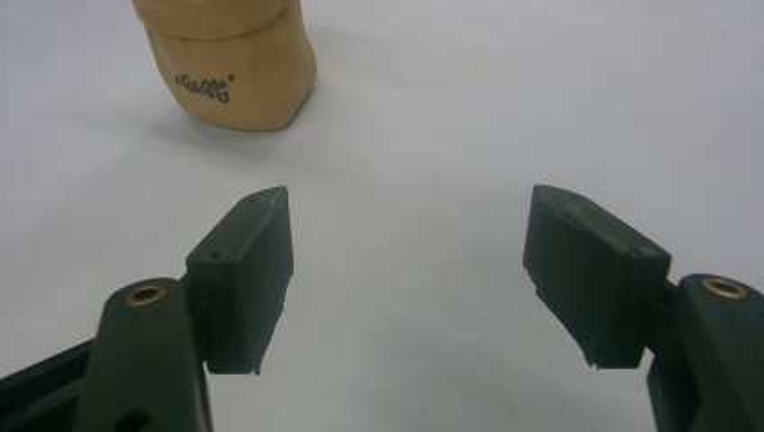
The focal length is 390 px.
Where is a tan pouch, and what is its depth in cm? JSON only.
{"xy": [231, 49], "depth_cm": 18.1}
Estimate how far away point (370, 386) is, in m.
0.141
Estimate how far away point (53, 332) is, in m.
0.162
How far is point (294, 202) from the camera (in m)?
0.194
